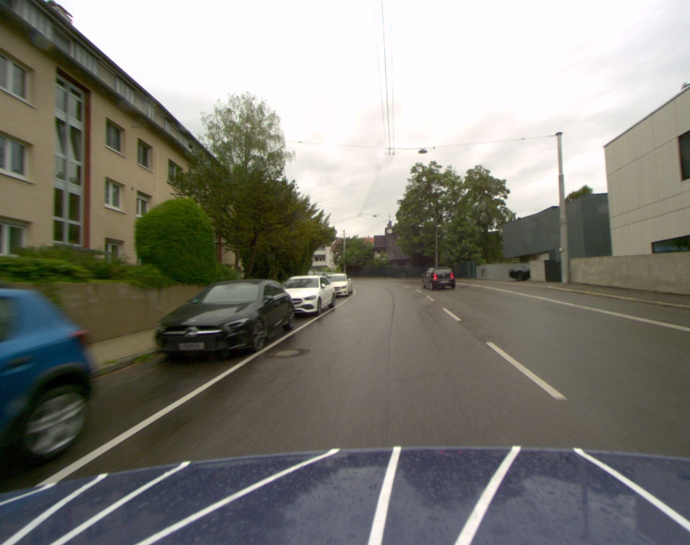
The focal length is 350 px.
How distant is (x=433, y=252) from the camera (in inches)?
1647

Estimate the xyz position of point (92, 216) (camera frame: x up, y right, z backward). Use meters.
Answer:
(2.37, -10.49, -16.91)

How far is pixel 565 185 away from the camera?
17.7m

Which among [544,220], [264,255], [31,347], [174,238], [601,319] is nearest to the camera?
[31,347]

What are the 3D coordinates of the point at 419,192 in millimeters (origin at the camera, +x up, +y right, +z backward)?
(10258, 9859, -44029)

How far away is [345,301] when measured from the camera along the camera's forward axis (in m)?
19.7

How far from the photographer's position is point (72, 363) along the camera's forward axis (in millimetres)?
3743

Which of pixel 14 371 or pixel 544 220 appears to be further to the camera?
pixel 544 220

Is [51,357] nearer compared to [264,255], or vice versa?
[51,357]

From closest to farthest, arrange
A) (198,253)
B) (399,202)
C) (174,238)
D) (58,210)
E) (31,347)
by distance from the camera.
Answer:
(31,347)
(174,238)
(198,253)
(58,210)
(399,202)

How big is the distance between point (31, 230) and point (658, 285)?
22.5 m

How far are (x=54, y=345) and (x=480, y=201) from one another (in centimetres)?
4405

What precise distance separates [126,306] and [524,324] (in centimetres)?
996

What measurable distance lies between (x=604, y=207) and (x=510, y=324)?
1860 cm

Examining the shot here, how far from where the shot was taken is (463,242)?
37.1 metres

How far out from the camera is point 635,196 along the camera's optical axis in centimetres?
1444

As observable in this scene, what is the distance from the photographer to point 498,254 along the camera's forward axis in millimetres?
41234

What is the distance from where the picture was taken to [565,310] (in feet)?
34.6

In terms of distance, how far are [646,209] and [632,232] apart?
1327 mm

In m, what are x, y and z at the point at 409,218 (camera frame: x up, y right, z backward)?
(7.05, 8.80, -45.22)

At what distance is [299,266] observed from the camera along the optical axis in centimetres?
2679

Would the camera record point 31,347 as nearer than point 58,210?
Yes

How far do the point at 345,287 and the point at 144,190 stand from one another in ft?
39.0
